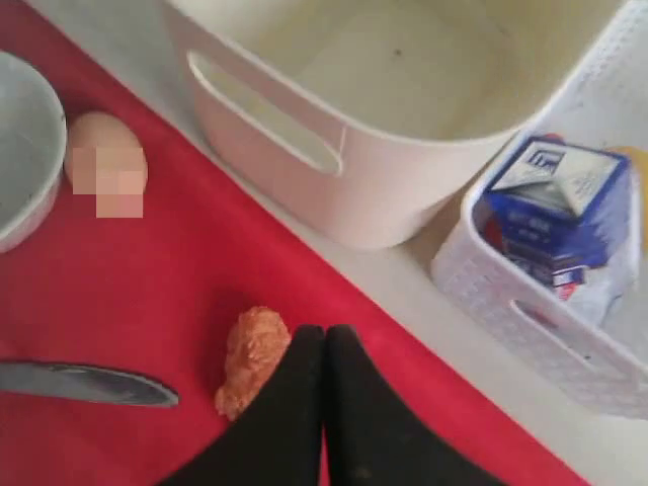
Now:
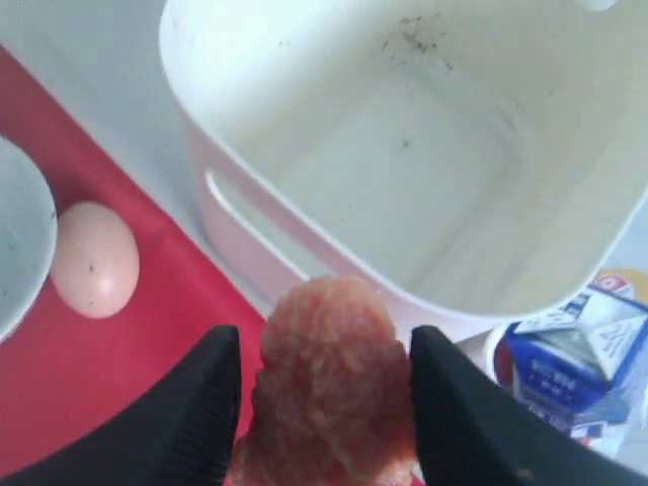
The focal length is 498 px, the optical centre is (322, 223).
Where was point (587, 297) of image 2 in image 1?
[562, 154]
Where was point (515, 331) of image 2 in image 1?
[493, 189]
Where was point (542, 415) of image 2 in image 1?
[527, 267]
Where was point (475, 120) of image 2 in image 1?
[468, 25]
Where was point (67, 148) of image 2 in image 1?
[73, 67]
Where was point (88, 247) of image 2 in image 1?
[97, 145]
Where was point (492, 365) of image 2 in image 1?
[472, 224]
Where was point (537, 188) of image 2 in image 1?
[530, 86]
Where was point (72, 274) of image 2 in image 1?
[84, 171]
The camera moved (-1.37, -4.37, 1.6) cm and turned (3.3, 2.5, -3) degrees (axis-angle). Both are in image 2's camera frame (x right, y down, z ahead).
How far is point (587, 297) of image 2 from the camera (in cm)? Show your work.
Match in image 1: (562, 154)
Lens distortion: small
Corrected for the turn = (562, 154) rotated by (-3.3, -2.5, 3) degrees = (537, 196)
Parallax in y = 196 - 297 = -101 px
Pixels from centre = 196 - 223 = -27 px
Depth = (focal length * move down - pixels from centre * move ahead) / parallax = (498 * (-4.37) - (-27) * 1.6) / (-101) = (-2176.26 - (-43.2)) / (-101) = -2133.06 / (-101) = 21.1 cm
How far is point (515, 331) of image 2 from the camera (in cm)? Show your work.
Match in image 1: (493, 189)
Lens distortion: small
Corrected for the turn = (493, 189) rotated by (-3.3, -2.5, 3) degrees = (470, 226)
Parallax in y = 226 - 331 = -105 px
Pixels from centre = 226 - 223 = 3 px
Depth = (focal length * move down - pixels from centre * move ahead) / parallax = (498 * (-4.37) - 3 * 1.6) / (-105) = (-2176.26 - 4.8) / (-105) = -2181.06 / (-105) = 20.8 cm
